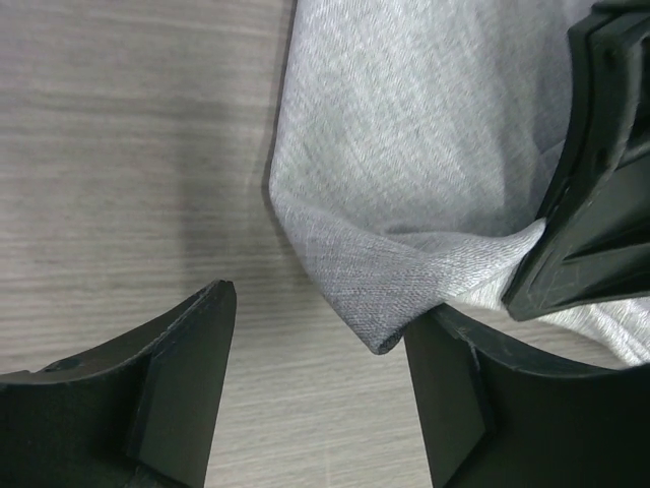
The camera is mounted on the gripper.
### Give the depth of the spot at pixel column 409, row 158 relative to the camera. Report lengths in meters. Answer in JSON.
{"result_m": 0.178}

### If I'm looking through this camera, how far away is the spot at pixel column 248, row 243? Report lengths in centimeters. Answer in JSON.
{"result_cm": 16.5}

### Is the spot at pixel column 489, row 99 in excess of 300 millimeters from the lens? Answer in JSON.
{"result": false}

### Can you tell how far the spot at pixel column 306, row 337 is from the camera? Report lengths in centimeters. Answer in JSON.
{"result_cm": 18.0}

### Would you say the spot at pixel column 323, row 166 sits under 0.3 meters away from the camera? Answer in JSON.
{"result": true}

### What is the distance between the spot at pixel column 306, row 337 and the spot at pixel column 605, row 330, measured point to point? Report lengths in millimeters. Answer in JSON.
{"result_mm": 168}

